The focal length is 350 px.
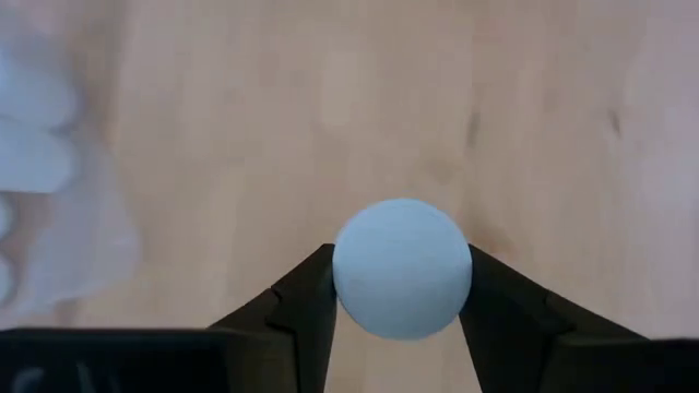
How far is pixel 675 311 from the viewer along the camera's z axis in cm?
20.8

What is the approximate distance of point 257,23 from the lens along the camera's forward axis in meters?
0.23

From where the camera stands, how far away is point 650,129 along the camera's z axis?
215mm

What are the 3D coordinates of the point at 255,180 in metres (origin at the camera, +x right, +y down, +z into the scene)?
(-0.062, -0.012, 0.225)

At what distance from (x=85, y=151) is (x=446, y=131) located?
23.5 cm

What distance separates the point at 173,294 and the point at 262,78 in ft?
0.49

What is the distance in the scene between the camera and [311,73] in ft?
0.74

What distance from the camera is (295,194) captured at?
223 mm

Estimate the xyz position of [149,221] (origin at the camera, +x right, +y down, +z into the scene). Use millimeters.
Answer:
(-131, 13, 226)

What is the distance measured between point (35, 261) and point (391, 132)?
246 mm

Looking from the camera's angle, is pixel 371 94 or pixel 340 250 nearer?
pixel 340 250

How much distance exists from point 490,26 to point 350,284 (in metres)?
0.21

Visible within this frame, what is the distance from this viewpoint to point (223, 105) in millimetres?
229

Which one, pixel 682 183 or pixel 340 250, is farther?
pixel 682 183

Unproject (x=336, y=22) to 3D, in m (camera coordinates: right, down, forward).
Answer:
(-0.010, -0.116, 0.229)

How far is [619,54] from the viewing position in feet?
0.72

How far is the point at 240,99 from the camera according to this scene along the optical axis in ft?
0.75

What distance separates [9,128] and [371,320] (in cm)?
28.9

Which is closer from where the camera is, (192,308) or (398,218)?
(398,218)

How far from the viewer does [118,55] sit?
0.23m

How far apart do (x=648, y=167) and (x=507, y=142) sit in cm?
8.6
